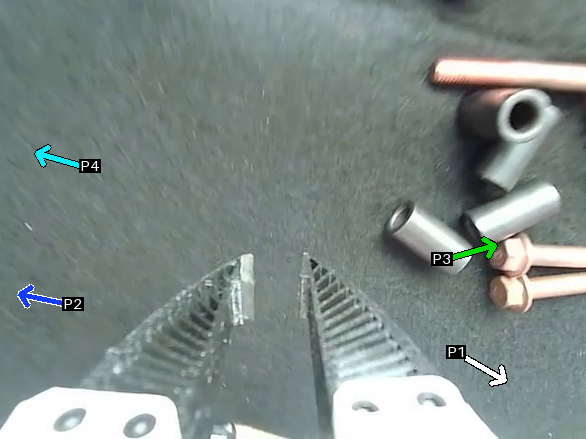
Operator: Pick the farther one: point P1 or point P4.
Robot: point P1
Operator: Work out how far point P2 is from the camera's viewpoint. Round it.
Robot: about 18 cm
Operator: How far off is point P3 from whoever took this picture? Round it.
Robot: about 17 cm
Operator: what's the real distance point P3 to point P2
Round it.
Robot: about 20 cm
